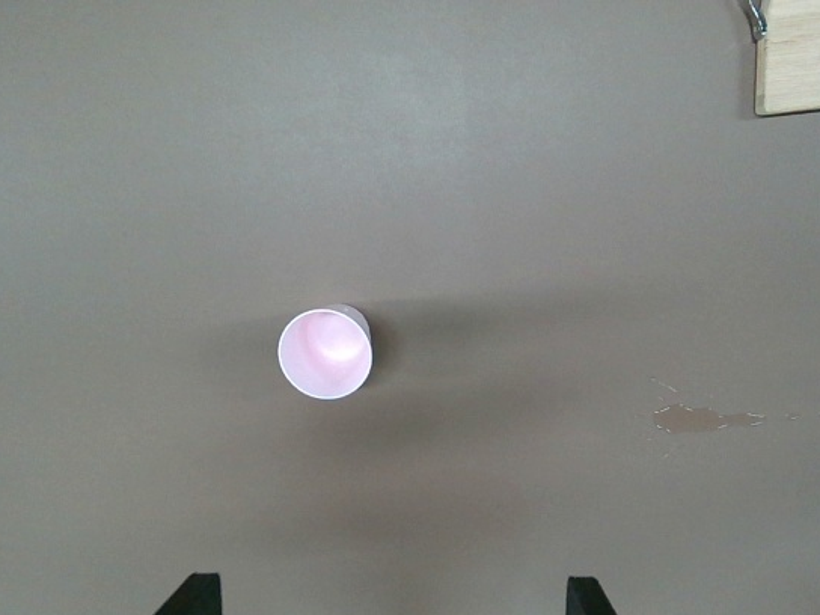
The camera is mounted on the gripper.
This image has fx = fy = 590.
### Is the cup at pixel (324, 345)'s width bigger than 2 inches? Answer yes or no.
Yes.

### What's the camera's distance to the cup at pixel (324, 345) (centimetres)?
54.0

